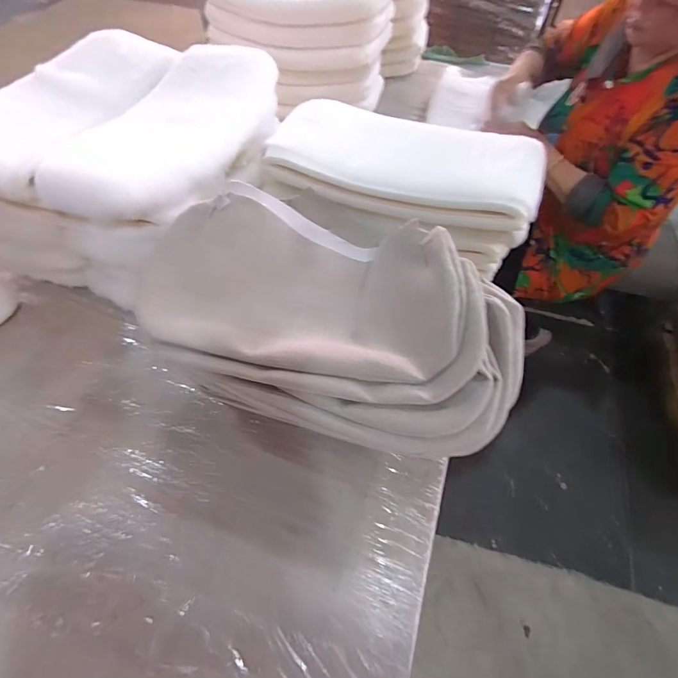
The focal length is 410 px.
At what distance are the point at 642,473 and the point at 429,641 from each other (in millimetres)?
967

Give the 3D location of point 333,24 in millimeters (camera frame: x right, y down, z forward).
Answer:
(-13, -748, 969)

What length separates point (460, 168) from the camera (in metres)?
0.644

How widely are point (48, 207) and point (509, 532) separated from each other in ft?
4.699

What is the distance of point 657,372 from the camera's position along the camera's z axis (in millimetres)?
1408

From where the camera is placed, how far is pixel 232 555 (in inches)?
21.13

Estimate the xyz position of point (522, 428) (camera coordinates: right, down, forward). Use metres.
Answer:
(0.610, 0.297, 1.353)

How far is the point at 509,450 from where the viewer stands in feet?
4.461

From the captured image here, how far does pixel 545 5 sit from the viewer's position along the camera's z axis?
197.2cm

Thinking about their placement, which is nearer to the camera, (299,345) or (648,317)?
(299,345)

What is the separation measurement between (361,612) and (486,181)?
2.049ft

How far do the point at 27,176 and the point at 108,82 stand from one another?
26.1 cm

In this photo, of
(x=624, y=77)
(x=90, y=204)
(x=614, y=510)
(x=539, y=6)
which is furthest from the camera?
(x=539, y=6)

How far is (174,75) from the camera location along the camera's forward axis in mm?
748

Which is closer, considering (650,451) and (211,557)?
(211,557)

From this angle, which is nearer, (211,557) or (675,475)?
(211,557)

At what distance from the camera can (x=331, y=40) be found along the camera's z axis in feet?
3.231

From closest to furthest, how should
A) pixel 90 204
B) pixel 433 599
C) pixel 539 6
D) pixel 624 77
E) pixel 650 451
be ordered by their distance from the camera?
pixel 90 204
pixel 624 77
pixel 433 599
pixel 650 451
pixel 539 6

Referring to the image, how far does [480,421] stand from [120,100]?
2.561 ft

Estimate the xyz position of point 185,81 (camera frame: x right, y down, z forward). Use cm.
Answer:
(-27.5, -46.2, 73.1)

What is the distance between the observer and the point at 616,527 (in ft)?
4.033

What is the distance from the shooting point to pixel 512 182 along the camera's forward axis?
61.1 cm

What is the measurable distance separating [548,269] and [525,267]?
66 mm
